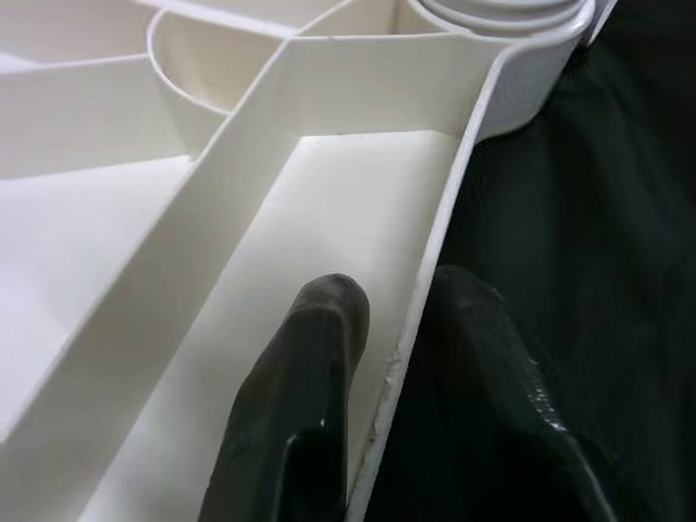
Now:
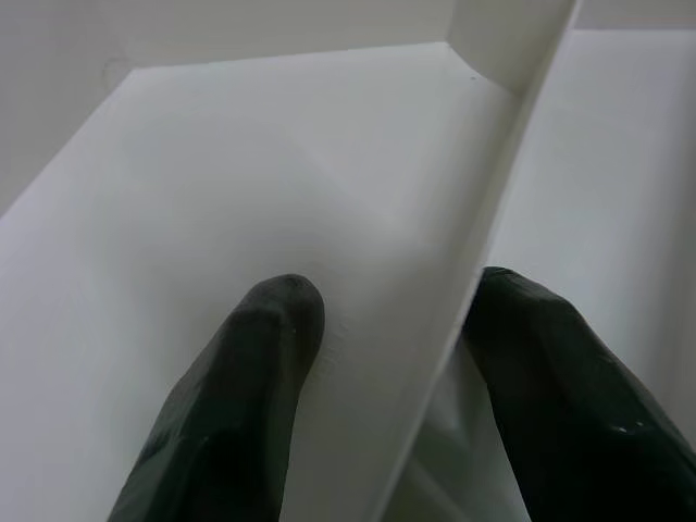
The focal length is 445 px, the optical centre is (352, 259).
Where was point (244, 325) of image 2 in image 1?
on the gripper
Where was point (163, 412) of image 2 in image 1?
on the gripper
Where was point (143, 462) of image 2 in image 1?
on the gripper
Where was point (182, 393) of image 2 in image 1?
on the gripper
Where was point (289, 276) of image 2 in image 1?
on the gripper
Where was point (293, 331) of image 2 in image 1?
on the gripper
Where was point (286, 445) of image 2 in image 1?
on the gripper
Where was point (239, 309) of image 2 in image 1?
on the gripper
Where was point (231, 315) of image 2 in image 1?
on the gripper
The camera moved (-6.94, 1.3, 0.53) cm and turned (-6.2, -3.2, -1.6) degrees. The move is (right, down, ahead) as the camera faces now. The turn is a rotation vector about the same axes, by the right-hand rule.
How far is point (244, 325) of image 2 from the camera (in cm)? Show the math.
Same point in image 1: it moves with the camera, so can't triangulate
Depth by eye ≈ 7.1 cm
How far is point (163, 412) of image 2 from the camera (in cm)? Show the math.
Same point in image 1: it moves with the camera, so can't triangulate
Depth by eye ≈ 6.4 cm
